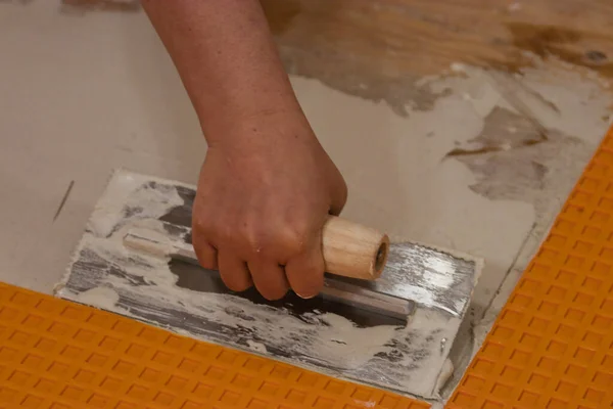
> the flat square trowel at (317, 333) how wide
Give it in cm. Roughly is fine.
Probably around 11 centimeters.
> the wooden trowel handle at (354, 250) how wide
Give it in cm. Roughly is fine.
Probably around 3 centimeters.
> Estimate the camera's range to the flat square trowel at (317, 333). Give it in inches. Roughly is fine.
32 inches, roughly.
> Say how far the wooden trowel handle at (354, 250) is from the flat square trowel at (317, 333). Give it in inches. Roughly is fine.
I get 4 inches.
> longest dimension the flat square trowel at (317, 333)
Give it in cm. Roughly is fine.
27 centimeters.
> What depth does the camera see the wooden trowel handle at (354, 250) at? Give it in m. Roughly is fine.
It's about 0.75 meters away.
